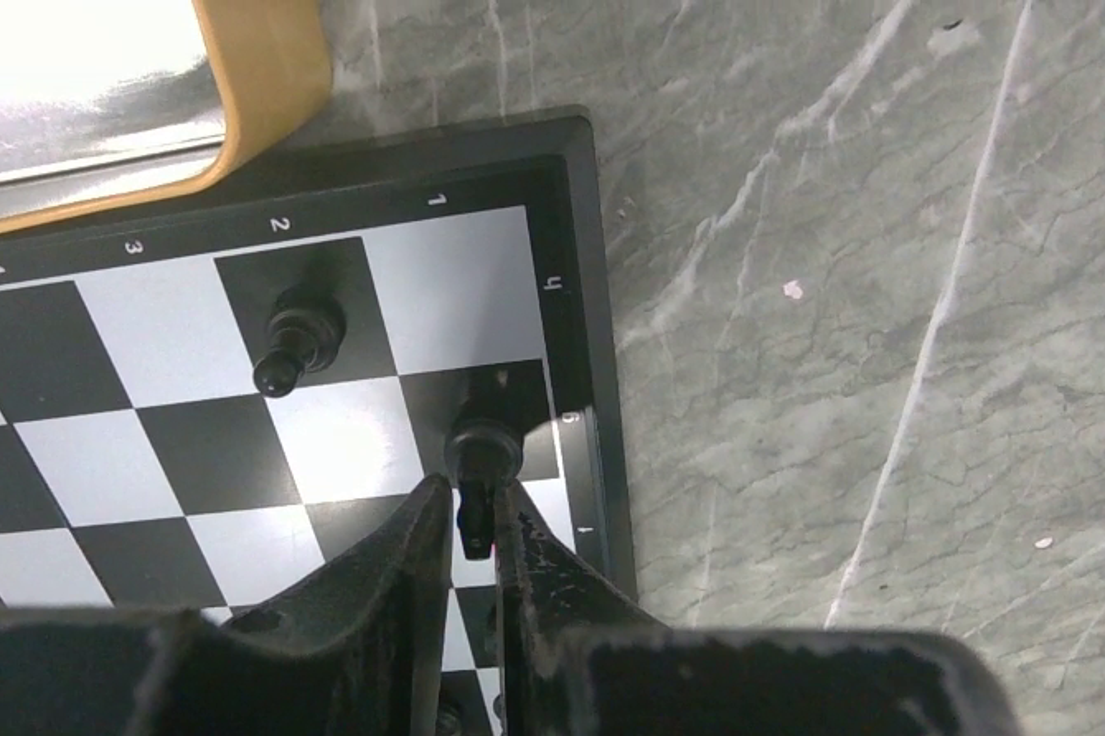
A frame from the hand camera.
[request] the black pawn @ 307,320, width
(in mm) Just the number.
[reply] 14
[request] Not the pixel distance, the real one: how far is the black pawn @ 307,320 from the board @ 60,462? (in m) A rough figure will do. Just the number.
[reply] 0.08
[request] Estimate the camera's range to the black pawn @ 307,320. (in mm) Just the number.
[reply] 145
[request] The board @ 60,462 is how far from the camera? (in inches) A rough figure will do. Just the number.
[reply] 7
